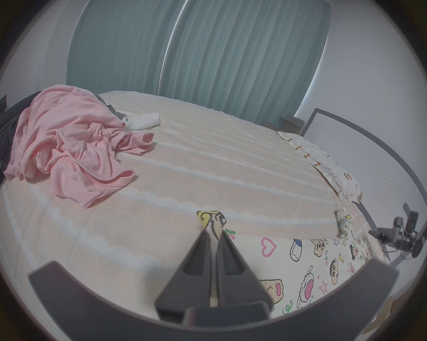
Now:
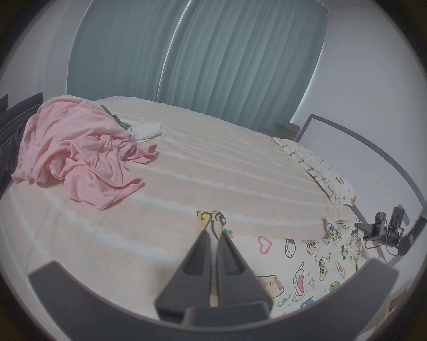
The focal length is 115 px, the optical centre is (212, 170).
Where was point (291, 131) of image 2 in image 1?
[295, 125]
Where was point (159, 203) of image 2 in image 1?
[153, 199]
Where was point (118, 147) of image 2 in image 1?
[109, 137]
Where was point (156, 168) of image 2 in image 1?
[152, 159]
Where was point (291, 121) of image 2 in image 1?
[295, 115]
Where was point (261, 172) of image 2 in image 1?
[269, 165]
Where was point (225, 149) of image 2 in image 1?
[229, 140]
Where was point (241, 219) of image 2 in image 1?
[251, 219]
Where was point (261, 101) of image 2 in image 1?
[265, 94]
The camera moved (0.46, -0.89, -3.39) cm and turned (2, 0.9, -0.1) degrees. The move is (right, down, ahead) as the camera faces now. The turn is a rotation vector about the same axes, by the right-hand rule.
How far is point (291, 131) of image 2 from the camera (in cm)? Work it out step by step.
In image 1: (295, 125)
Lens distortion: too large to triangulate
Estimated depth ≈ 120.3 cm
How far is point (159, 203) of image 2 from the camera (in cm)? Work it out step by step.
In image 1: (153, 199)
Lens distortion: too large to triangulate
Estimated depth ≈ 17.1 cm
